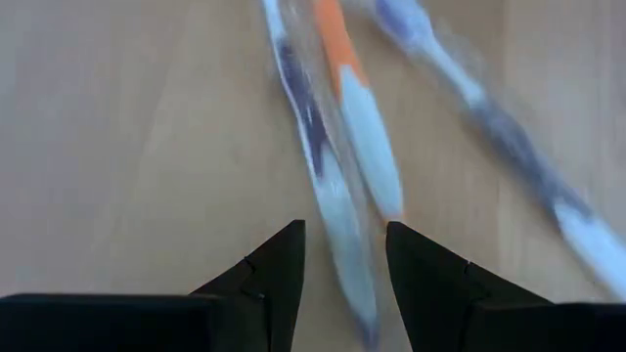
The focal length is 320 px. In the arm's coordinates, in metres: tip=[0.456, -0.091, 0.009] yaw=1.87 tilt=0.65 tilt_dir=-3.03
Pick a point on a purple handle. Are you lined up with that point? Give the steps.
Purple handle: at (328, 186)
Where the gripper would land, going straight down: (339, 237)
Offset right in the image: about -0.004 m
Offset up in the image: about 0.020 m
Image right, in the arm's axes = (cos(yaw), sin(yaw)) = (cos(1.87), sin(1.87)) = (-0.295, 0.956)
Image up, in the arm's axes = (-sin(yaw), cos(yaw)) = (-0.956, -0.295)
Move = offset right * image right + offset up * image up = -0.004 * (-0.295, 0.956) + 0.020 * (-0.956, -0.295) = (-0.018, -0.010) m
Target = tip + move = (0.456, -0.091) + (-0.018, -0.010) = (0.438, -0.101) m
Length of the move = sqrt((-0.018)^2 + (-0.010)^2) = 0.021 m
Lined up (within 0.02 m)? 0.021 >= 0.02, so no
